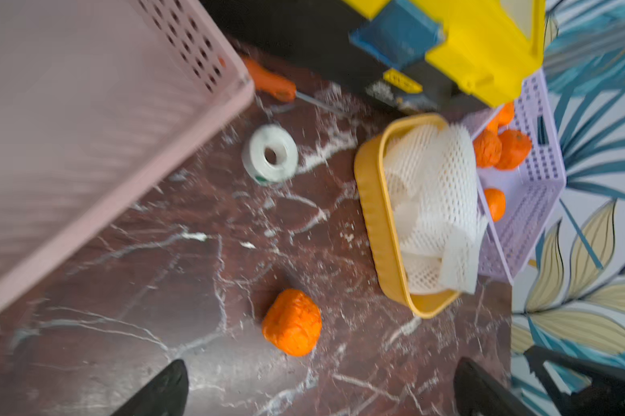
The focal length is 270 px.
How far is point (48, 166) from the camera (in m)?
0.21
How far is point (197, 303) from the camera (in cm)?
26.6
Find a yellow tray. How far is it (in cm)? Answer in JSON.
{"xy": [427, 305], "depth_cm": 37.1}
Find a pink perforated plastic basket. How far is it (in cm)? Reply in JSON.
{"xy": [531, 186], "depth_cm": 64.4}
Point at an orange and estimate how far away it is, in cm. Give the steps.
Position in the image: (494, 194)
Edge pixels: (492, 188), (501, 218)
Span in pixels = √((501 - 492)² + (218 - 188)²) = 31 px
Physical span ≈ 5.9 cm
Distance from the camera = focal length · physical span / span in pixels = 270 · 5.9 / 31 = 51.4 cm
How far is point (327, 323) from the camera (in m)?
0.35
